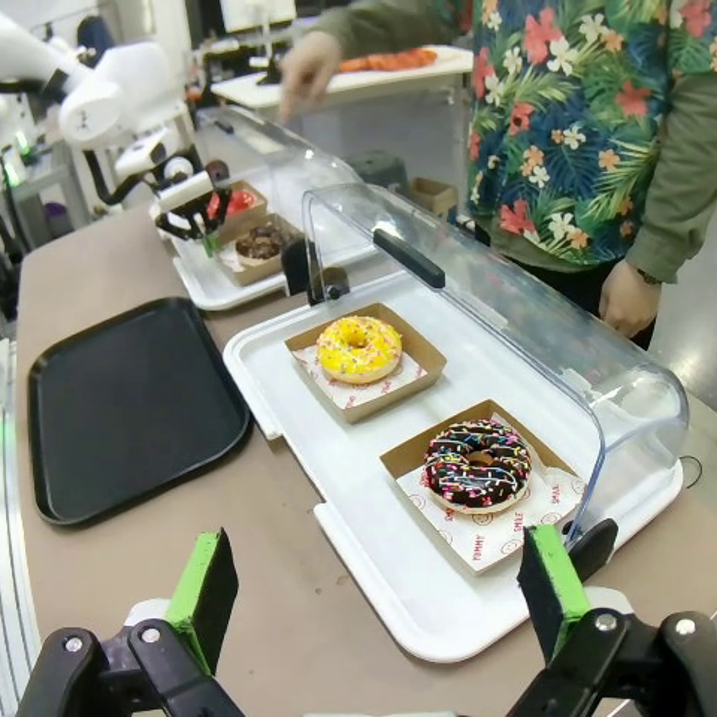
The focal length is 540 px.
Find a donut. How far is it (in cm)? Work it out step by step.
Position in the image: (478, 462)
Edge pixels: (424, 466), (529, 466)
Span in pixels = 529 − 424 = 105 px
Physical span ≈ 9.1 cm
Depth = focal length × physical span ÷ span in pixels = 540 × 9.1 ÷ 105 = 46.8 cm
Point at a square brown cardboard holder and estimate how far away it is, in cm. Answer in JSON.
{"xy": [416, 344], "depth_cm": 61.0}
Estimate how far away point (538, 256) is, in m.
0.77
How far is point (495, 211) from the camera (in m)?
0.81
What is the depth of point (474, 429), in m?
0.49
